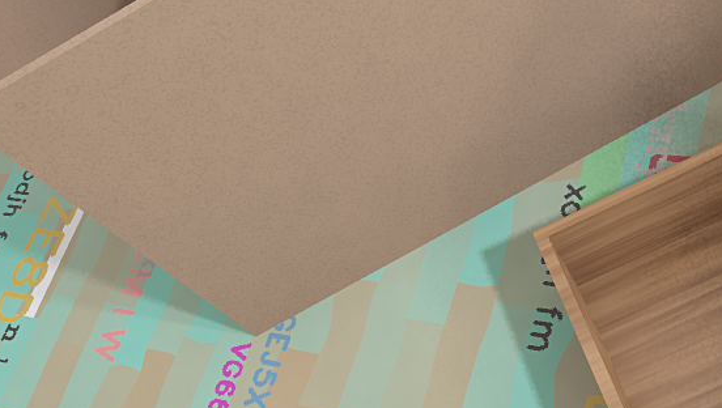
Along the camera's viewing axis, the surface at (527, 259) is 49.2 centimeters out.
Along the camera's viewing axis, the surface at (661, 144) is 49.1 centimeters out.
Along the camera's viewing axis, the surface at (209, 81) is 39.1 centimeters out.
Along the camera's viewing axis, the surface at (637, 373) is 43.9 centimeters out.
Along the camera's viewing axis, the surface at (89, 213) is 42.8 centimeters out.
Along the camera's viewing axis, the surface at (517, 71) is 44.0 centimeters out.
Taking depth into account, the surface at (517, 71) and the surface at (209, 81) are 13.9 centimeters apart.
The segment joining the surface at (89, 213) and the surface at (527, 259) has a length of 20.9 centimeters.
